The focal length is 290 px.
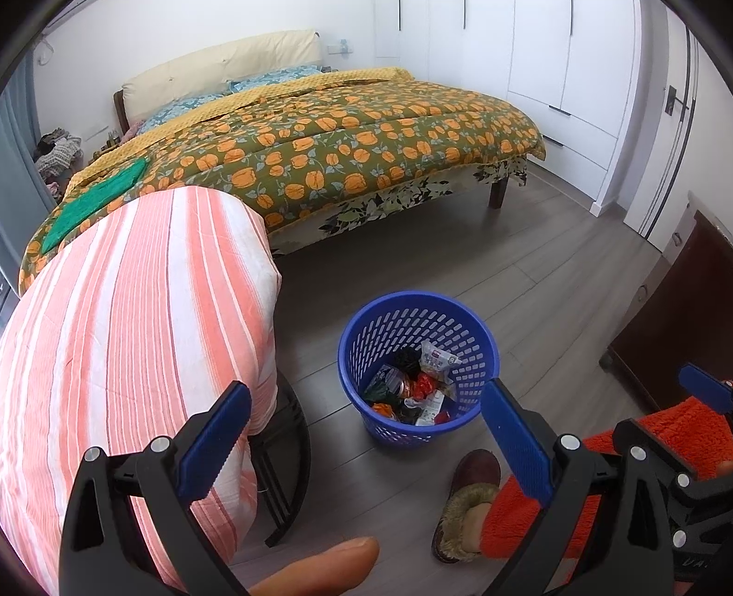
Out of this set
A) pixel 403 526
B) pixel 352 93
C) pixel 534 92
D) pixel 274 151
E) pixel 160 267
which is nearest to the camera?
pixel 160 267

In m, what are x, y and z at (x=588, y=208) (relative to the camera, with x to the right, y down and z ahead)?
(1.325, -0.552, 1.254)

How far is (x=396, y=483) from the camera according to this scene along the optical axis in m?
0.510

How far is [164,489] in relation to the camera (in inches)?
1.76

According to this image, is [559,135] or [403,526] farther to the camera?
[559,135]

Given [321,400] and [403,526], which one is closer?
[403,526]

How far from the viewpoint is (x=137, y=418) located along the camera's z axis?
0.472 feet

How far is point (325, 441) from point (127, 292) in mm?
505

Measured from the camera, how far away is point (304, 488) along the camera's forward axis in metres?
0.493

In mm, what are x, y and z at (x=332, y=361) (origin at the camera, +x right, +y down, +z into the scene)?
(-86, 160, 710)

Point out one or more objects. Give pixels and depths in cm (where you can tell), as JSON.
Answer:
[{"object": "trash", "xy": [414, 386], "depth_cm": 57.1}, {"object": "grey wood floor", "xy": [506, 256], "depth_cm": 96.1}, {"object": "green cloth", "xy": [98, 201]}, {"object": "brown fuzzy slipper", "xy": [465, 497], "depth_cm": 37.9}, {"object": "bed", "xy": [344, 136], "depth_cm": 59.3}, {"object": "blue basket", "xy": [367, 330], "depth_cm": 51.8}]

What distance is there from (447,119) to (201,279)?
79.5 cm

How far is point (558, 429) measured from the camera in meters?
0.547

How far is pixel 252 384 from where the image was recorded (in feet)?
0.592

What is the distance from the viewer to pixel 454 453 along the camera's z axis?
0.546 metres

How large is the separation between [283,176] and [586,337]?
98.4 cm

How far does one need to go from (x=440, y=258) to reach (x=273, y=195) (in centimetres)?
61.6

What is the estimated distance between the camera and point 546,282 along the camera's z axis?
34.47 inches
